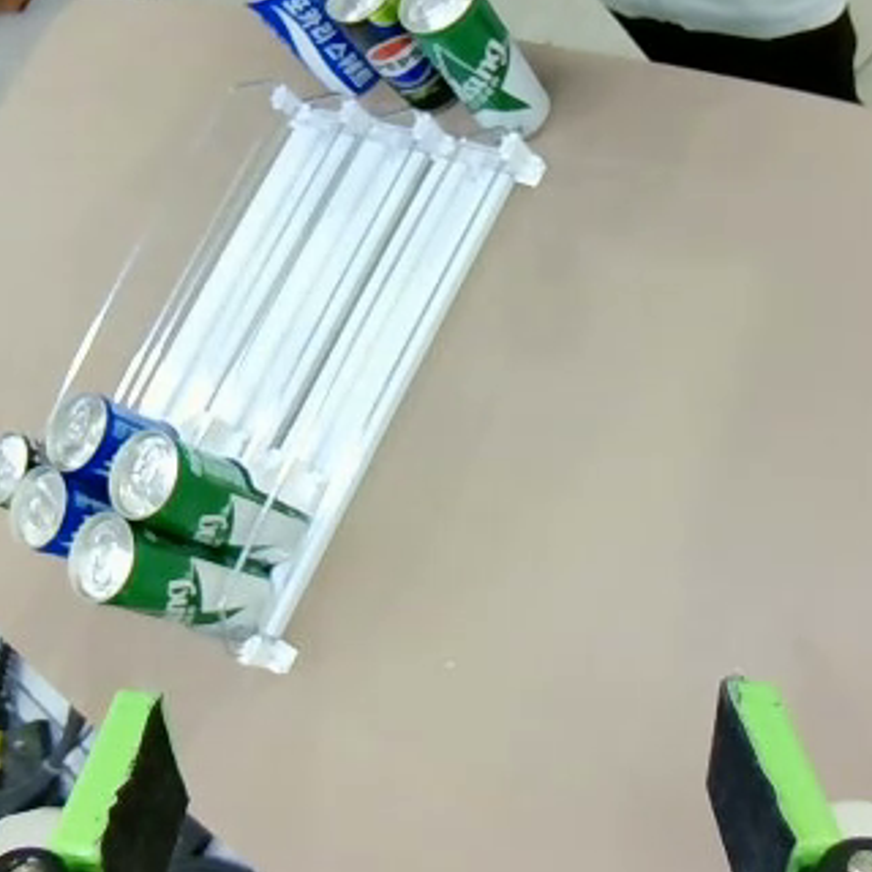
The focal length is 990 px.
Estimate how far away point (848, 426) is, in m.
0.52
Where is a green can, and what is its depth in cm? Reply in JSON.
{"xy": [450, 17], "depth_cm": 56.6}
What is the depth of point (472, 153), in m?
0.68
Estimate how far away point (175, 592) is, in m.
0.55
